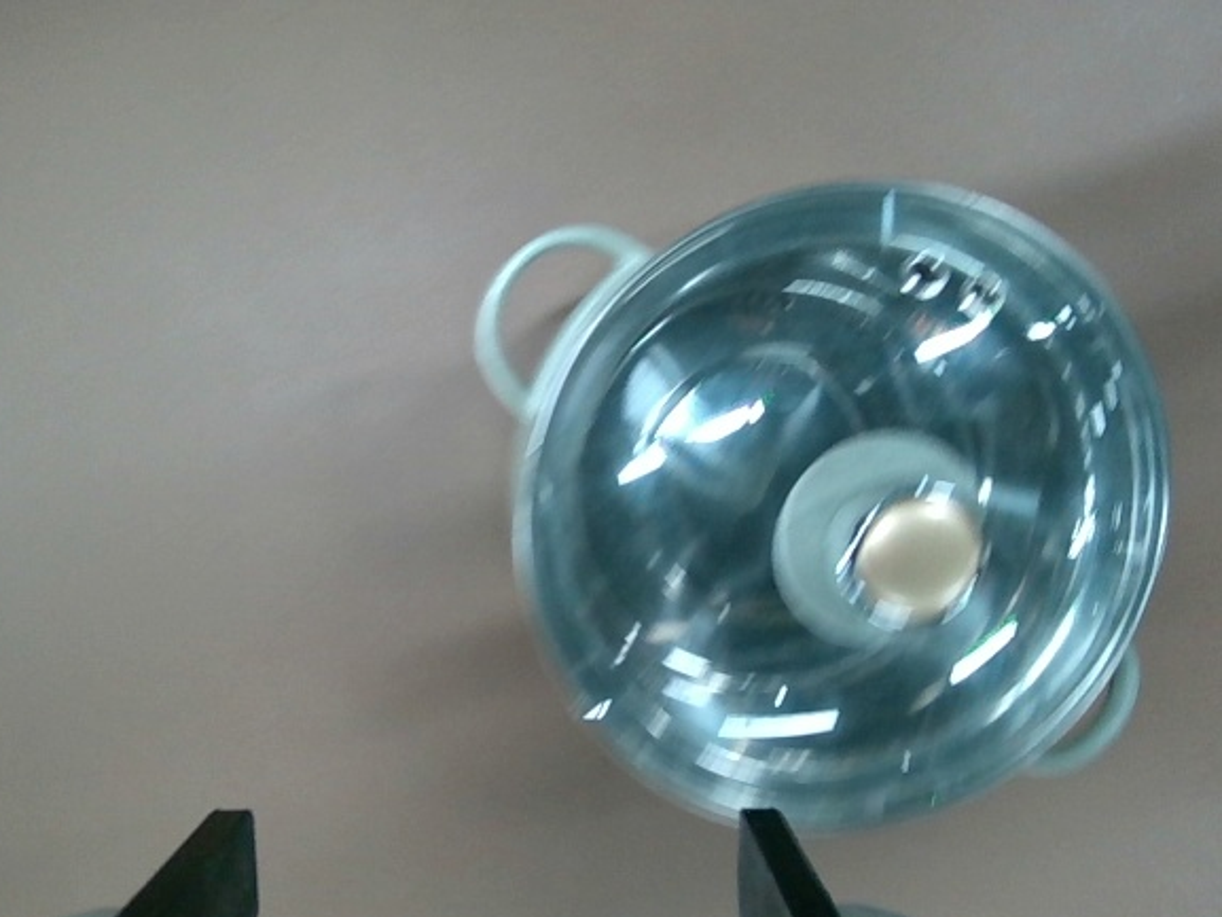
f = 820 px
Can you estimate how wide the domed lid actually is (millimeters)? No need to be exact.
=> approx. 237 mm
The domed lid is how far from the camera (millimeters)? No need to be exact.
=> approx. 258 mm
